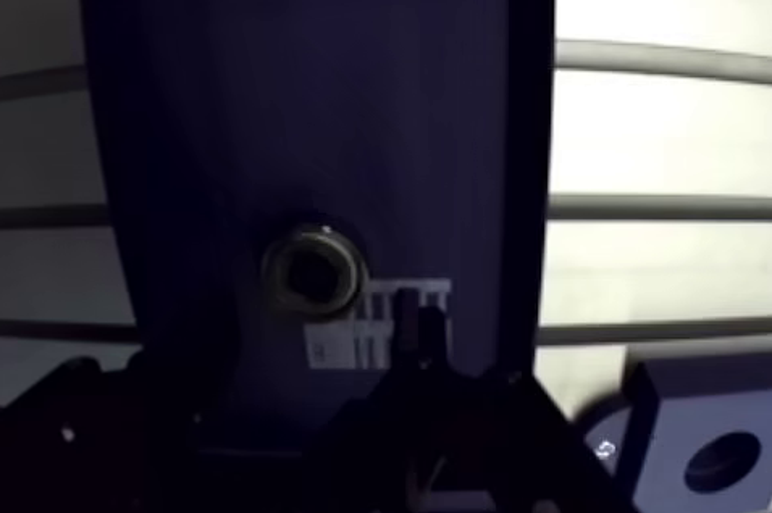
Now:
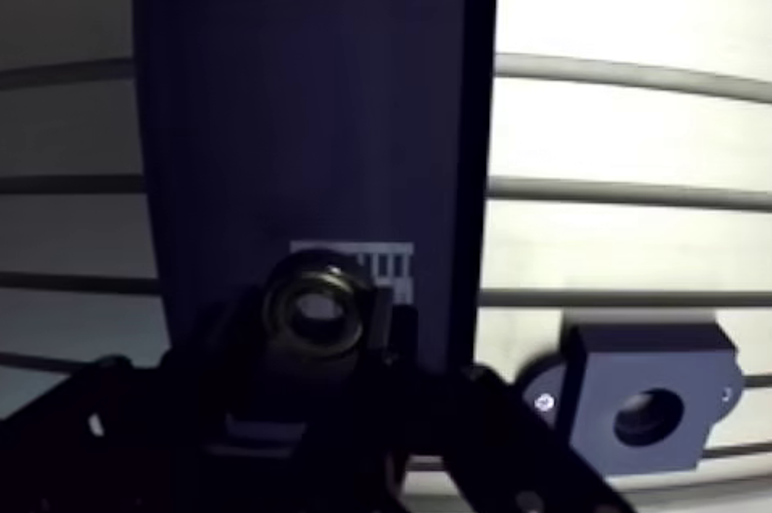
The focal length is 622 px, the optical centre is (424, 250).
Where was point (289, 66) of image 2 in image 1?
[288, 66]
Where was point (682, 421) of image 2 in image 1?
[758, 462]
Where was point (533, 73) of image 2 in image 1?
[597, 64]
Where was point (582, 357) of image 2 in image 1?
[653, 403]
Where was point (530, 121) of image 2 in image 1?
[592, 123]
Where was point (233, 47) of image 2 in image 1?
[216, 45]
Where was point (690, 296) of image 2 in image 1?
[768, 321]
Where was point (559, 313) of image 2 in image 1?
[623, 349]
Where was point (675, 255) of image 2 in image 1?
[756, 277]
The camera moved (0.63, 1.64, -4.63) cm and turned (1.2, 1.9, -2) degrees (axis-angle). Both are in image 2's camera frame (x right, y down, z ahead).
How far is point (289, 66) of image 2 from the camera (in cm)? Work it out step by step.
Match in image 1: (288, 66)
Lens distortion: too large to triangulate
Estimated depth ≈ 22.0 cm
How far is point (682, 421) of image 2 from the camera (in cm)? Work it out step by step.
Match in image 1: (758, 462)
Lens distortion: too large to triangulate
Estimated depth ≈ 26.8 cm
